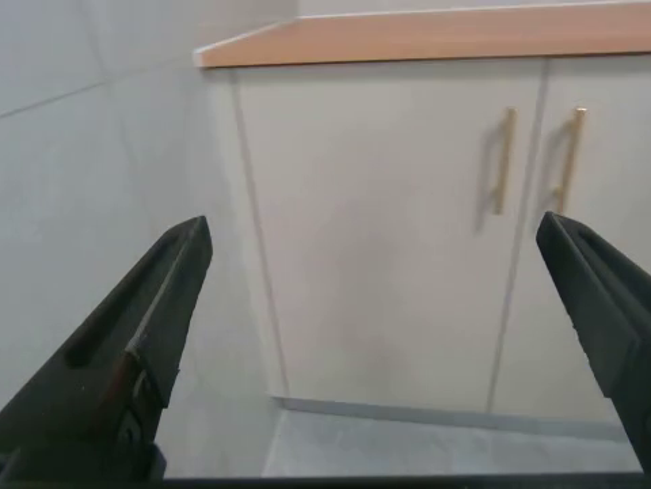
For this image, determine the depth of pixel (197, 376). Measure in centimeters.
63.1 centimeters
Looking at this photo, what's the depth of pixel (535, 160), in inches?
22.6 inches
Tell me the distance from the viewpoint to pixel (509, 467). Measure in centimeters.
86.4 centimeters
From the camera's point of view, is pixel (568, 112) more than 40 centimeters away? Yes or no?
yes
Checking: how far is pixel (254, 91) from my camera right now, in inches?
23.6 inches
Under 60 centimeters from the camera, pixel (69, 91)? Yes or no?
yes
